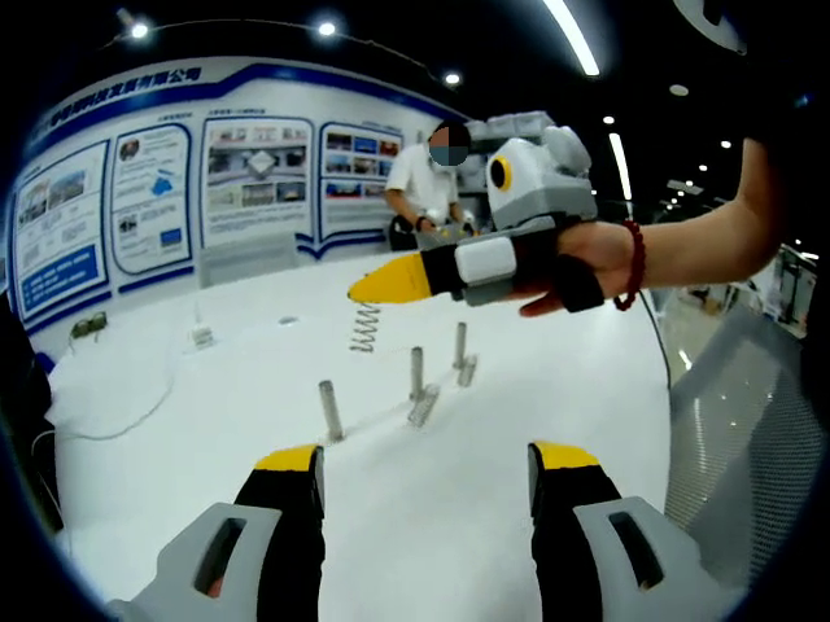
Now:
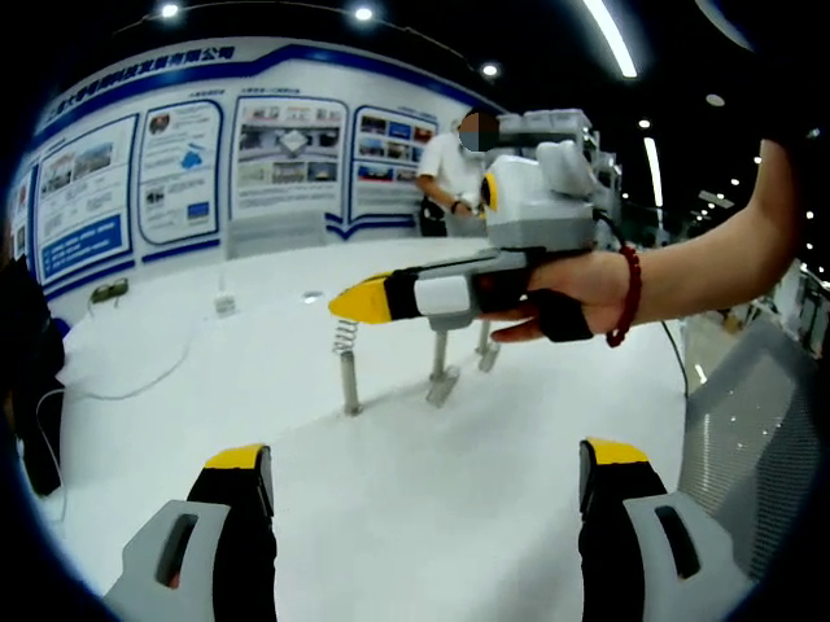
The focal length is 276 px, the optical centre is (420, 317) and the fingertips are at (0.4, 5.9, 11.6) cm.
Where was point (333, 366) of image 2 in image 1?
[315, 393]
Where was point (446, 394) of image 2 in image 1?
[427, 411]
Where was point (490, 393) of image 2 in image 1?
[471, 406]
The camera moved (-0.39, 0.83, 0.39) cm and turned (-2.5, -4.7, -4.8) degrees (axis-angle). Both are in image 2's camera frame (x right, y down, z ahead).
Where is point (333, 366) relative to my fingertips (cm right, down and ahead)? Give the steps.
Same point in image 1: (315, 393)
Lens distortion: small
With the camera's turn undone = (315, 393) rotated by (2.5, 4.7, 4.8) degrees = (336, 371)
Shift in y = 371 - 366 = 5 px, too small to triangulate
Depth: about 29.2 cm
Right of the camera: about -9.7 cm
Down from the camera: about 5.3 cm
Offset = (right, down, depth) - fingertips = (-9.7, 5.3, 29.2) - (0.4, 5.9, 11.6) = (-10.1, -0.6, 17.6) cm
Would closing now pinch that exact spot? no
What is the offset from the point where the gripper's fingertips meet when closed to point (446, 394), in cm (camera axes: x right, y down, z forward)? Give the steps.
Same point in image 1: (427, 411)
Lens distortion: small
With the camera's turn undone = (427, 411) rotated by (2.5, 4.7, 4.8) degrees = (442, 399)
Shift in y = 399 - 394 = 5 px, too small to triangulate
Depth: about 25.5 cm
Right of the camera: about 2.4 cm
Down from the camera: about 7.3 cm
Offset = (right, down, depth) - fingertips = (2.4, 7.3, 25.5) - (0.4, 5.9, 11.6) = (2.0, 1.4, 13.9) cm
Would closing now pinch that exact spot? no
